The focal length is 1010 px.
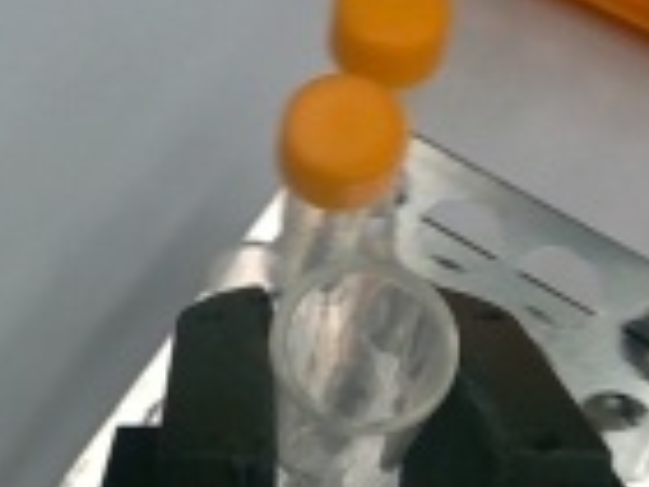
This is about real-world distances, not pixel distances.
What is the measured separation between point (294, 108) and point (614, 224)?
17.2cm

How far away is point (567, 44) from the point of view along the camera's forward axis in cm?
34.0

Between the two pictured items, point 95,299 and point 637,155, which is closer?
point 95,299

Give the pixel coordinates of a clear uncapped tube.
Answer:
(363, 359)

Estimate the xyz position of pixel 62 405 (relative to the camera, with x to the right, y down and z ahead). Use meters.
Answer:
(-0.072, 0.044, 0.269)

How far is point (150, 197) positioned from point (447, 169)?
108mm

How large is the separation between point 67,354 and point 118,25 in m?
0.11

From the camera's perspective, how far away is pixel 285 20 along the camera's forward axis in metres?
0.34

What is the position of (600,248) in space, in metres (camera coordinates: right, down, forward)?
(0.059, 0.001, 0.222)

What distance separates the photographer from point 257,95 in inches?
12.60

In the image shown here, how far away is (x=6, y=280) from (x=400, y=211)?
0.12 m

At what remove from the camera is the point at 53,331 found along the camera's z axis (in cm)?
27.8

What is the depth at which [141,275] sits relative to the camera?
288 mm

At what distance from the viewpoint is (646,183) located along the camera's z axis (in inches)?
12.55

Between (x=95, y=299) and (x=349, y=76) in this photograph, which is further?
(x=95, y=299)

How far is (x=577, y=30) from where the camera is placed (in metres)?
0.34

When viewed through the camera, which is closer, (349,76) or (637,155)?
(349,76)

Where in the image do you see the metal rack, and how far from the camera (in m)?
(632, 326), 0.214 m

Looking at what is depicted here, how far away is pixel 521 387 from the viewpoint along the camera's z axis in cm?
8.7
